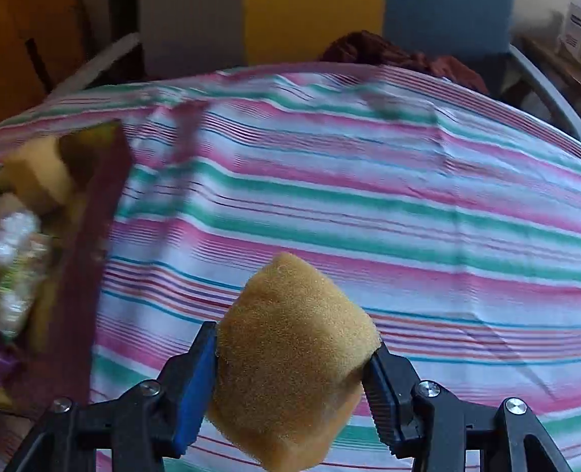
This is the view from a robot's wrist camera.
**Question:** depth from camera for the striped tablecloth at 440,216
Report lengths in m.
**Answer:** 0.238 m.

**Question:** does the point at 253,371 sit closer to the lens than the point at 524,240 does
**Answer:** Yes.

**Question:** Is the point at 406,192 more distant from the camera than 0.1 m?
**Answer:** Yes.

**Question:** I'm wondering how far the striped tablecloth at 440,216 is from the point at 406,192. Report lengths in m.
**Answer:** 0.036 m.

**Question:** What distance is the point at 104,388 from the camera at? Report lengths in m.
**Answer:** 0.156 m.

